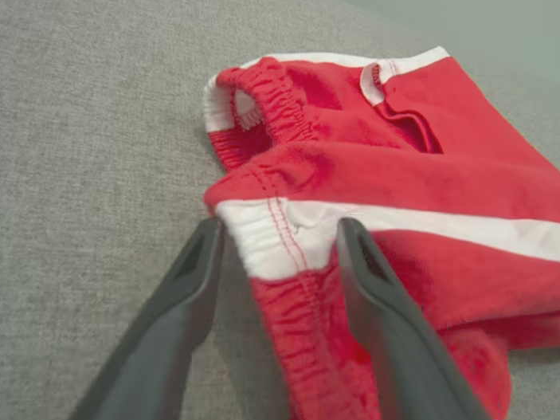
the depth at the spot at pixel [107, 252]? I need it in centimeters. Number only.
11.6
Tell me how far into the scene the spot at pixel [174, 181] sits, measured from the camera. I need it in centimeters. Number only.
14.0
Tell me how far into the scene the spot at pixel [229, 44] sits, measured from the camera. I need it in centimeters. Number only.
20.8
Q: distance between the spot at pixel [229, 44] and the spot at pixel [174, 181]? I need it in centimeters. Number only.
10.5
